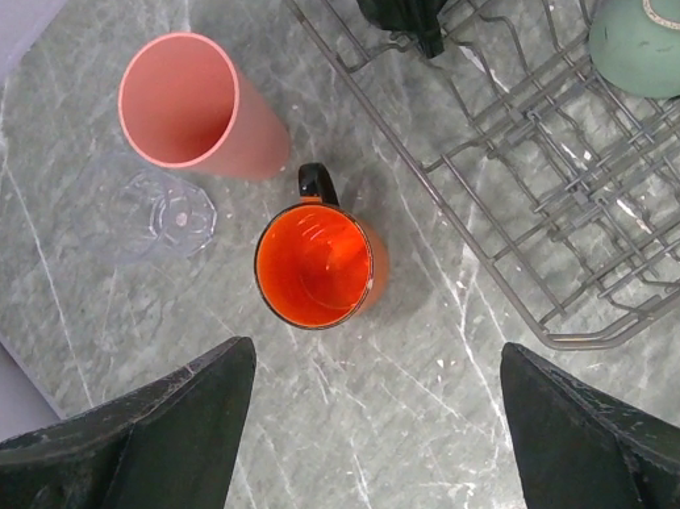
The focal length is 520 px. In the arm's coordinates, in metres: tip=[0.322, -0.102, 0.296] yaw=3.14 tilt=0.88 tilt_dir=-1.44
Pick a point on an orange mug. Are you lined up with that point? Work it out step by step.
Orange mug: pixel (321, 262)
Going straight down, the gripper lands at: (446, 309)
Offset right in the picture ≈ -0.106 m
Offset up in the picture ≈ 0.040 m
Picture right, in the arm's axes = (cos(yaw), sin(yaw)) = (cos(3.14), sin(3.14)) = (-1.000, 0.002)
Picture up, in the arm's axes = (-sin(yaw), cos(yaw)) = (-0.002, -1.000)
Move = offset right · picture right + offset up · picture up = -0.106 · (-1.000, 0.002) + 0.040 · (-0.002, -1.000) = (0.106, -0.040) m
New position = tip + move = (0.322, -0.102) + (0.106, -0.040) = (0.428, -0.142) m
Distance to move = √(0.106² + (-0.040)²) = 0.113 m
Lined up (within 0.02 m)? 0.113 ≥ 0.02, so no
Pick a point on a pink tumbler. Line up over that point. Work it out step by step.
Pink tumbler: pixel (192, 115)
Going straight down, the gripper lands at: (446, 309)
Offset right in the picture ≈ -0.190 m
Offset up in the picture ≈ 0.153 m
Picture right, in the arm's axes = (cos(yaw), sin(yaw)) = (cos(3.14), sin(3.14)) = (-1.000, 0.002)
Picture up, in the arm's axes = (-sin(yaw), cos(yaw)) = (-0.002, -1.000)
Move = offset right · picture right + offset up · picture up = -0.190 · (-1.000, 0.002) + 0.153 · (-0.002, -1.000) = (0.190, -0.153) m
New position = tip + move = (0.322, -0.102) + (0.190, -0.153) = (0.512, -0.255) m
Distance to move = √(0.190² + (-0.153)²) = 0.244 m
Lined up before moving (within 0.02 m)? 0.244 ≥ 0.02, so no
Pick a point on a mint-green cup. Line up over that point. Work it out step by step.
Mint-green cup: pixel (646, 36)
Going straight down, the gripper lands at: (446, 309)
Offset right in the picture ≈ 0.141 m
Offset up in the picture ≈ 0.187 m
Picture right, in the arm's axes = (cos(yaw), sin(yaw)) = (cos(3.14), sin(3.14)) = (-1.000, 0.002)
Picture up, in the arm's axes = (-sin(yaw), cos(yaw)) = (-0.002, -1.000)
Move = offset right · picture right + offset up · picture up = 0.141 · (-1.000, 0.002) + 0.187 · (-0.002, -1.000) = (-0.141, -0.187) m
New position = tip + move = (0.322, -0.102) + (-0.141, -0.187) = (0.181, -0.289) m
Distance to move = √((-0.141)² + (-0.187)²) = 0.234 m
Lined up before moving (within 0.02 m)? 0.234 ≥ 0.02, so no
